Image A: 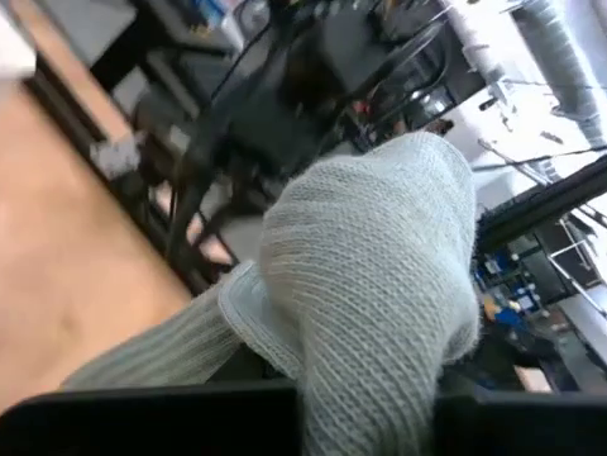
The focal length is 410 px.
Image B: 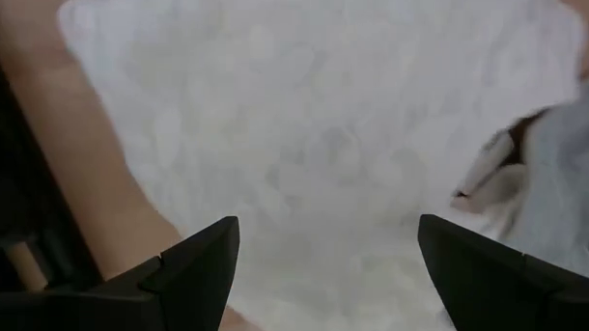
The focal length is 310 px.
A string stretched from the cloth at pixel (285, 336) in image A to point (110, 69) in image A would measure 104.9 centimetres.
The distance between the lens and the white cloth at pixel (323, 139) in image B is 20.9 centimetres.
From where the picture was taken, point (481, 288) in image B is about 7.4 centimetres away.
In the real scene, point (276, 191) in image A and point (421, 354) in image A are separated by 28.5 centimetres, point to point.
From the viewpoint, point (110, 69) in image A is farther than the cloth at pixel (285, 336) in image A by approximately 86.0 centimetres.
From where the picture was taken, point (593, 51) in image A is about 378.5 centimetres away.
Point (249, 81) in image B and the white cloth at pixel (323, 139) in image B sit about 6.0 centimetres from each other.
